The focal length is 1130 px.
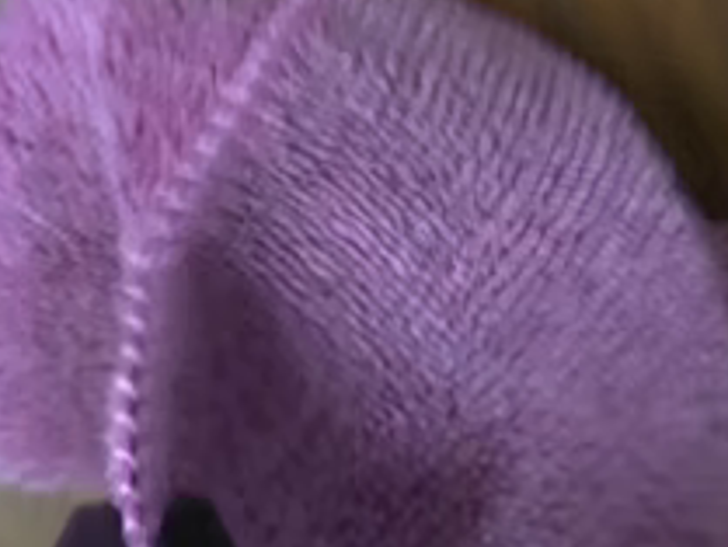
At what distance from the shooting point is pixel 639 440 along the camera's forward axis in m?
0.162

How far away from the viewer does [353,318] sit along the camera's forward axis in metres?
0.148

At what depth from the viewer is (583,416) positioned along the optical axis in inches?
6.26

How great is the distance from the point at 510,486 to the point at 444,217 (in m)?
0.036

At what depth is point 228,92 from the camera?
0.146 metres

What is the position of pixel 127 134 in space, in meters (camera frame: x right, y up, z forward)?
(-0.033, 0.019, 0.153)

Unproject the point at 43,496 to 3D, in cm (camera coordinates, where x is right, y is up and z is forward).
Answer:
(-5.0, -3.5, 17.5)

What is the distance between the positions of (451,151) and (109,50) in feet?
0.164

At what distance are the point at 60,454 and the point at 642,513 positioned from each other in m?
0.082

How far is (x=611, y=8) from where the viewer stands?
171mm

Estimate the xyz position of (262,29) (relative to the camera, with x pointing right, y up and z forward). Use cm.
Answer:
(-1.4, 3.3, 15.1)

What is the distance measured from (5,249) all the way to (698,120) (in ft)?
0.336

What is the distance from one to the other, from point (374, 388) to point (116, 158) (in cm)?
4.7

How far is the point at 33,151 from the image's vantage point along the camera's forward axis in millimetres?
163

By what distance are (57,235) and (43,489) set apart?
0.041m

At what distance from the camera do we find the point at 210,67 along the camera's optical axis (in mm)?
151

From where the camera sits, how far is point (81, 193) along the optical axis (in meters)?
0.162

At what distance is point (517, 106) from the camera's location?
152 mm
